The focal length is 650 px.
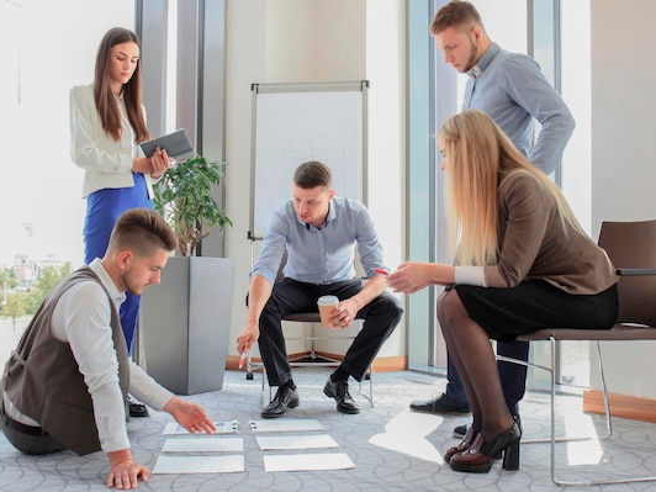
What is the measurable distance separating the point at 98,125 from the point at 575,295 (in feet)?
6.26

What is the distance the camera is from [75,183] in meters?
3.40

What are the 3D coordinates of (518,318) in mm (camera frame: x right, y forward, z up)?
(531, 1818, -203)

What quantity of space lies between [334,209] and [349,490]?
4.77ft

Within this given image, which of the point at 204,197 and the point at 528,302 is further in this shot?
the point at 204,197

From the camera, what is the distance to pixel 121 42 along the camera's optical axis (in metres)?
2.57

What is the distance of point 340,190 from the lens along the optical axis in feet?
12.2

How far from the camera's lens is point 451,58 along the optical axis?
97.6 inches

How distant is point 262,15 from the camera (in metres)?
3.94

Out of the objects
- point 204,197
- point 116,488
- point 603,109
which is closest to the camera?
point 116,488

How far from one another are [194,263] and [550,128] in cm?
170

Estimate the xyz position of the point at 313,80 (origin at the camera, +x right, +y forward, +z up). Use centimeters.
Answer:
(-9, 421, 108)

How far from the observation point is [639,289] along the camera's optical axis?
216 cm

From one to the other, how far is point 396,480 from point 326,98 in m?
2.48

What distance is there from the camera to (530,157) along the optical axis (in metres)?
2.24

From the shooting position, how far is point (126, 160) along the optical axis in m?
2.57

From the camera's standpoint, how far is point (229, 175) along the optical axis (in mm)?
3965

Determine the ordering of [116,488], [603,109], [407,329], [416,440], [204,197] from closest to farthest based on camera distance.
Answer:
1. [116,488]
2. [416,440]
3. [603,109]
4. [204,197]
5. [407,329]

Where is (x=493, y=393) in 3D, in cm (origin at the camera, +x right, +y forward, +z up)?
(46, 179, -41)

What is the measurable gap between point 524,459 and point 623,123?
4.88 ft

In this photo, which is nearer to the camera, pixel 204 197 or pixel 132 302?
pixel 132 302

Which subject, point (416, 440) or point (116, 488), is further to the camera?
point (416, 440)

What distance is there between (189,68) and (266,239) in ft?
5.55
